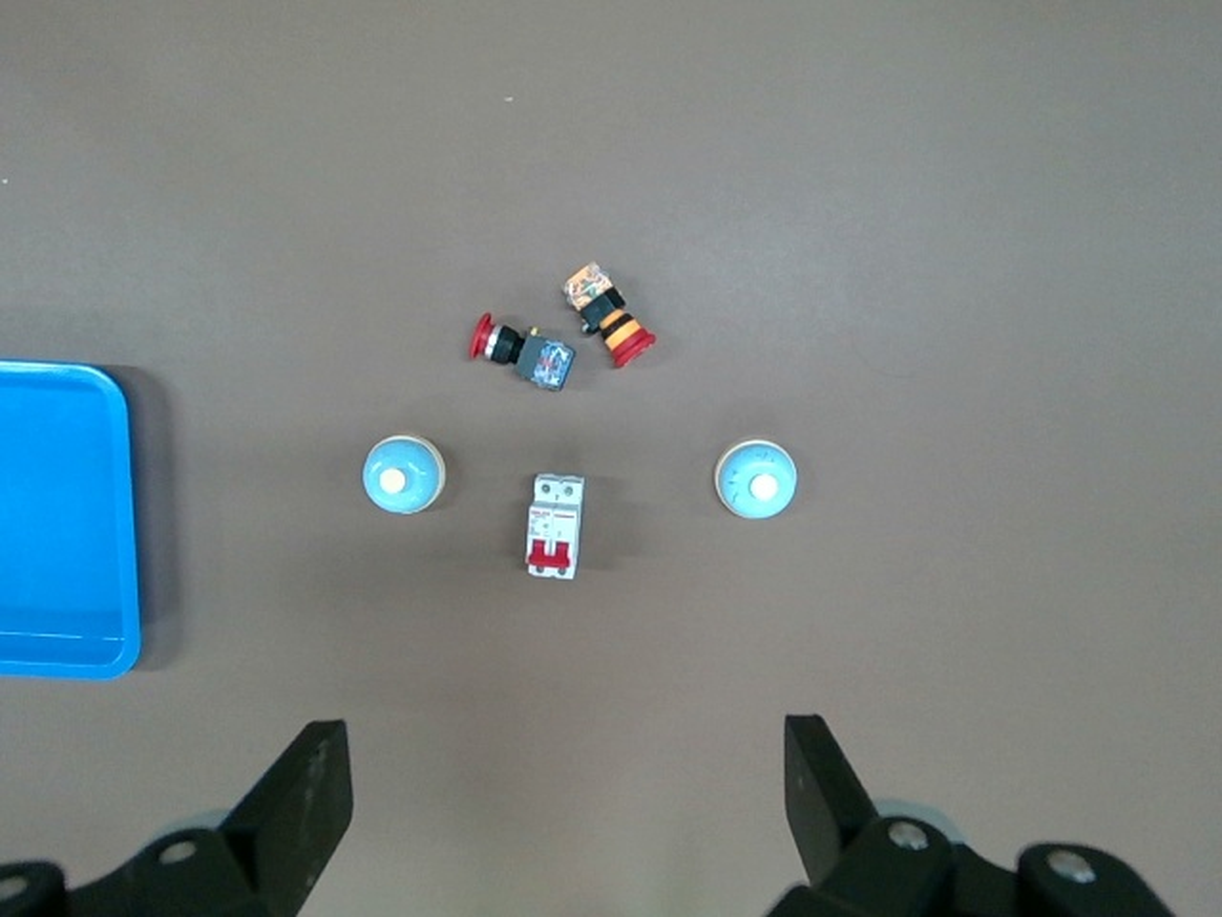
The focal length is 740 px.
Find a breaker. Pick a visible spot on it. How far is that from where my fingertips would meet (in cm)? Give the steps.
Where the fingertips would meet: pixel (566, 730), depth: about 16.4 cm
Breaker: pixel (556, 530), depth: about 54.8 cm
Ahead = object depth - fingertip depth = 54.8 - 16.4 = 38.4 cm
Right of the fingertips: about -3.3 cm
Down from the fingertips: about -0.9 cm
Straight-line distance = sqrt(ahead^2 + right^2 + down^2) = sqrt(38.4^2 + (-3.3)^2 + (-0.9)^2) = 38.6 cm
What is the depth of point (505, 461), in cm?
60.7
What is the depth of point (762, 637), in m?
0.62
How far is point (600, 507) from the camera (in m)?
0.61
